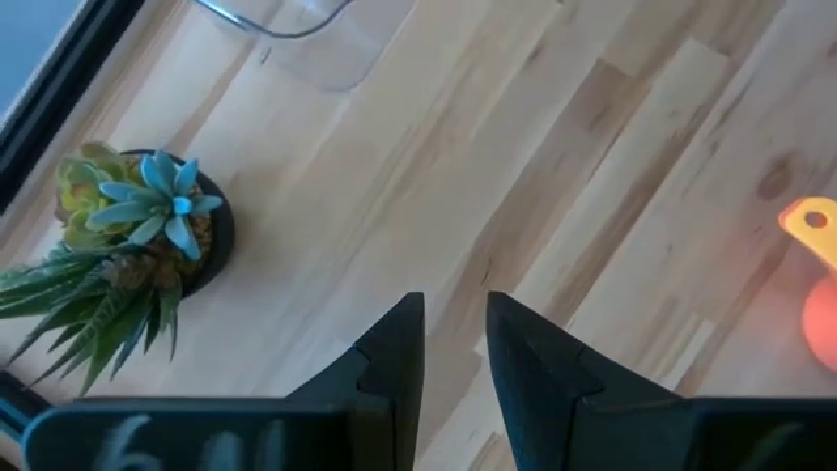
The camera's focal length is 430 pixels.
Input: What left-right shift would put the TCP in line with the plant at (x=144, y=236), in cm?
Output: 15.7 centimetres left, roughly.
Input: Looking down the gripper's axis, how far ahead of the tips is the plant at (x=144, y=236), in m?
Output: Something like 0.111 metres.
